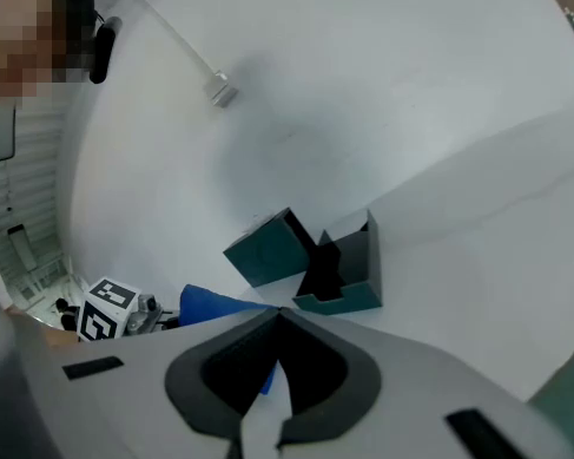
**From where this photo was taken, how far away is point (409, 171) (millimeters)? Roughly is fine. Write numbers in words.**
four hundred sixty-one millimetres

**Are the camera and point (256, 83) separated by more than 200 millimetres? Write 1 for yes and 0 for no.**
1

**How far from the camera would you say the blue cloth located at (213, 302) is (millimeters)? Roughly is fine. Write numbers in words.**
two hundred twenty-two millimetres

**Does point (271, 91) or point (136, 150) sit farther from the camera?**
point (136, 150)

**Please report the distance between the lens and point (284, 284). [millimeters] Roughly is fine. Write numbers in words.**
four hundred thirty-six millimetres

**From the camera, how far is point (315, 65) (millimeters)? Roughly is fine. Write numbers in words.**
three hundred ninety-nine millimetres

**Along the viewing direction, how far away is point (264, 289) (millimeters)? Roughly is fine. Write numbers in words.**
four hundred eighty millimetres

